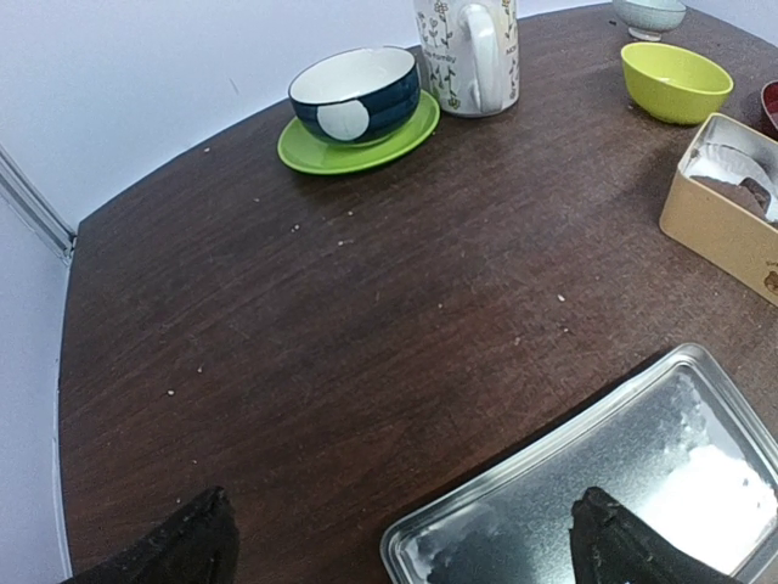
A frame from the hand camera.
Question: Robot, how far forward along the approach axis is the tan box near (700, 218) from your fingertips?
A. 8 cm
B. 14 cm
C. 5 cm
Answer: B

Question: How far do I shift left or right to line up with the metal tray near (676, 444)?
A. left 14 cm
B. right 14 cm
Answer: B

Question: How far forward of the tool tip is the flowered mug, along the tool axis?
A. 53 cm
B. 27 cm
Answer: B

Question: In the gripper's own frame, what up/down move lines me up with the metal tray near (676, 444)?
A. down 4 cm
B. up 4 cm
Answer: A

